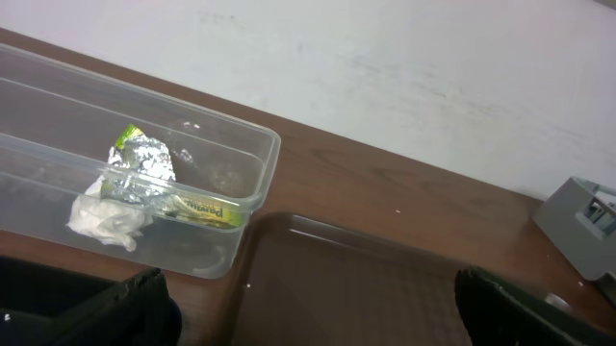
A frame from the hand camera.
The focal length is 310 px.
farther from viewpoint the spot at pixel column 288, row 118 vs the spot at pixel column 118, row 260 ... the spot at pixel column 288, row 118
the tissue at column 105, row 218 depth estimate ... 25.2 centimeters
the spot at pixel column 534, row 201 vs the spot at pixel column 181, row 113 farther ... the spot at pixel column 534, row 201
